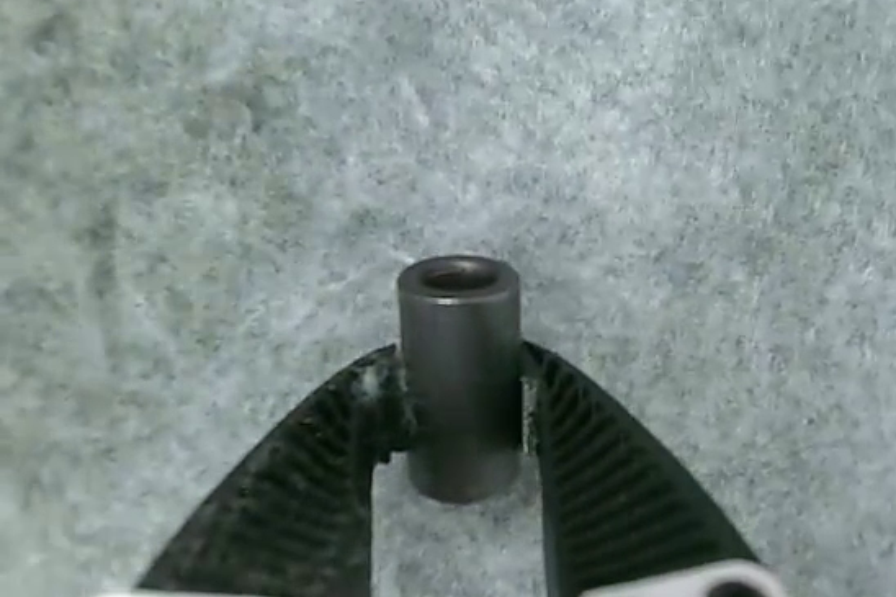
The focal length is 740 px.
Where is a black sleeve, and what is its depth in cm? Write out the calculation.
Position in the image: (460, 326)
Endpoints: (458, 255), (466, 502)
Size in pixels = sqrt((466 - 458)^2 + (502 - 255)^2) = 247 px
Actual size: about 3.9 cm
Distance = focal length * actual size / size in pixels = 740 * 3.9 / 247 = 11.7 cm
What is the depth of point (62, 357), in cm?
12.2
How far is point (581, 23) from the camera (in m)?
0.14
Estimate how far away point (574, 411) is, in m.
0.11
